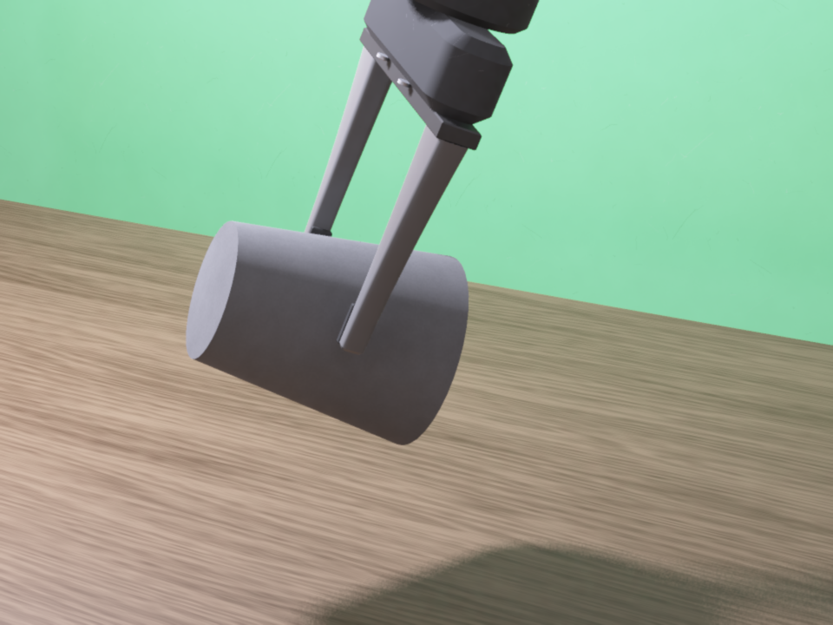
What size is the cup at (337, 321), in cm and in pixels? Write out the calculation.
Real size: about 10.5 cm
Opposite edges: (198, 275), (458, 361)
Apparent size = sqrt((458 - 198)^2 + (361 - 275)^2) = 274 px
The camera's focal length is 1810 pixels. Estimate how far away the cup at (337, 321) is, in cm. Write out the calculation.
Distance = focal length * real size / apparent size = 1810 * 10.5 / 274 = 69.4 cm
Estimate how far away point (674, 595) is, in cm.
68.5
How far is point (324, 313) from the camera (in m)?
0.65
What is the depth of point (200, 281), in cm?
68.1
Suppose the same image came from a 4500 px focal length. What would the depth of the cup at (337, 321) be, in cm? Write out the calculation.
Distance = focal length * real size / apparent size = 4500 * 10.5 / 274 = 172.4 cm
